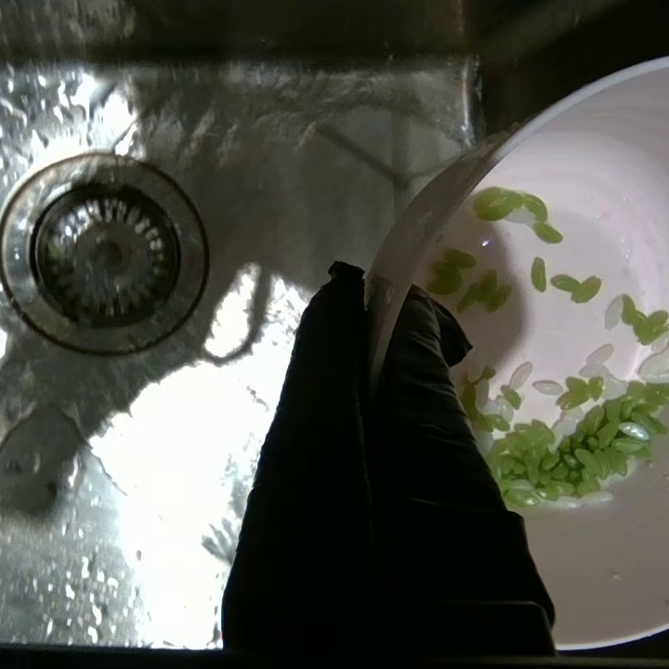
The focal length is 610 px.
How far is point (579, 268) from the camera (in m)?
0.17
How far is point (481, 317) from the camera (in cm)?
16.7
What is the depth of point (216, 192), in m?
0.35
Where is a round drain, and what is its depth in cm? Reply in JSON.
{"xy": [101, 242], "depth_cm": 35.1}
